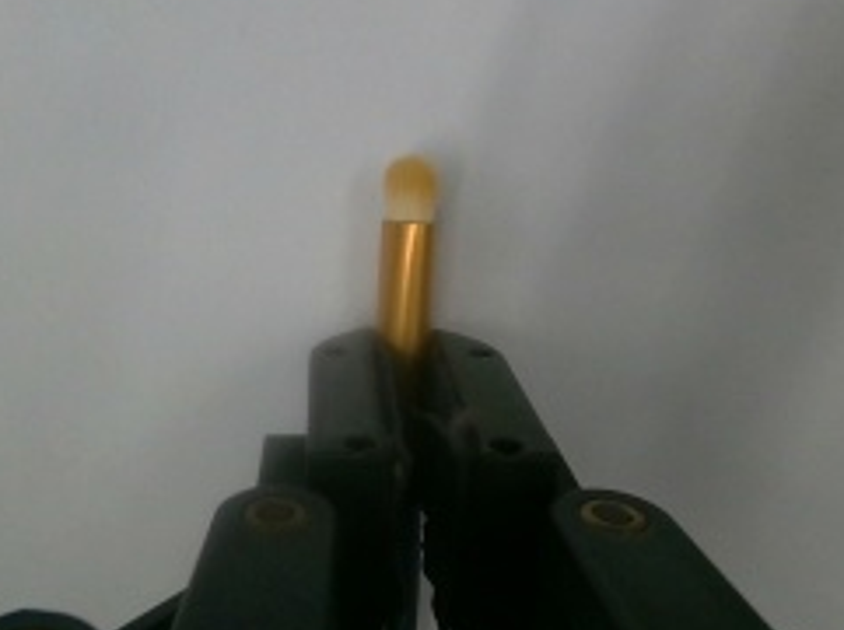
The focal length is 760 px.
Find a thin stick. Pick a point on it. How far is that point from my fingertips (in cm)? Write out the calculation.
Where the fingertips would meet: at (384, 407), depth ≈ 11.2 cm
Thin stick: at (407, 267), depth ≈ 10.5 cm
Forward = object depth − fingertip depth = 10.5 − 11.2 = -0.7 cm
Right of the fingertips ≈ 0.3 cm
Down from the fingertips ≈ -2.0 cm
Total distance = √(forward² + right² + down²) = √((-0.7)² + 0.3² + (-2.0)²) = 2.1 cm
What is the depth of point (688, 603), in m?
0.057
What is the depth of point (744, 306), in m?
0.113
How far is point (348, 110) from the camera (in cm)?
10.5
